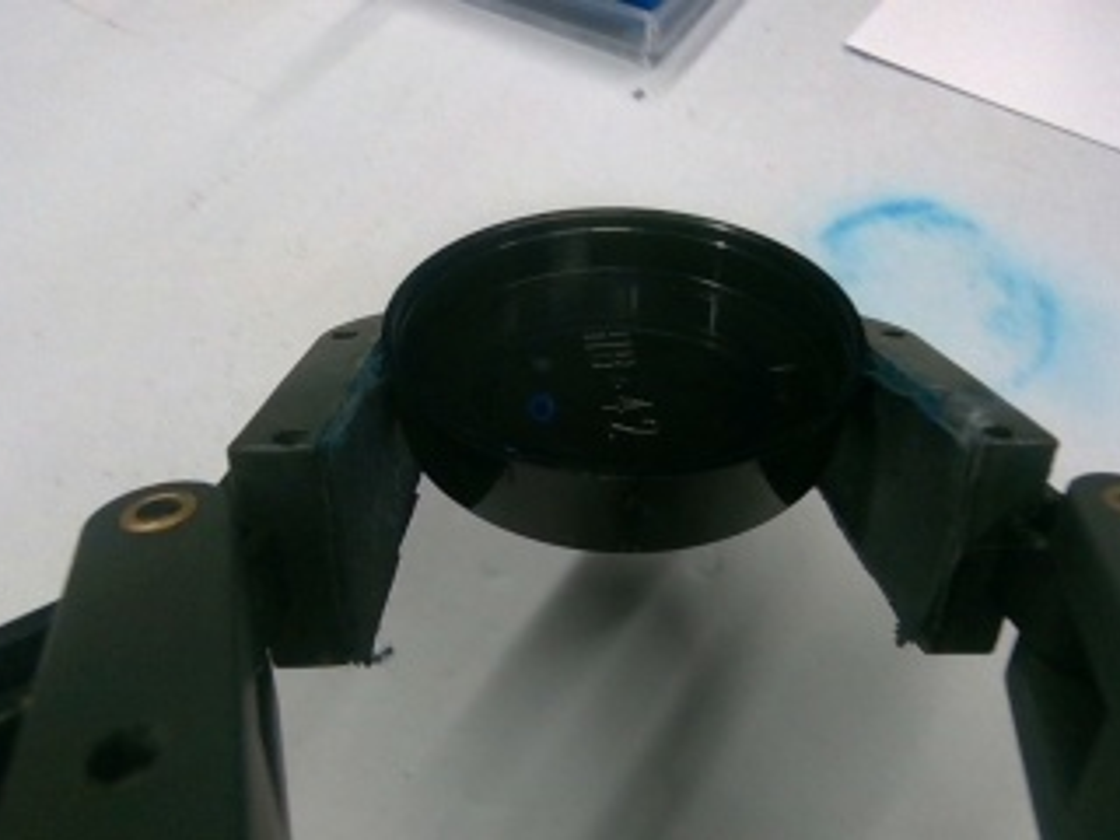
Determine whether the flat black round cap is wider than 2 cm. Yes or no?
yes
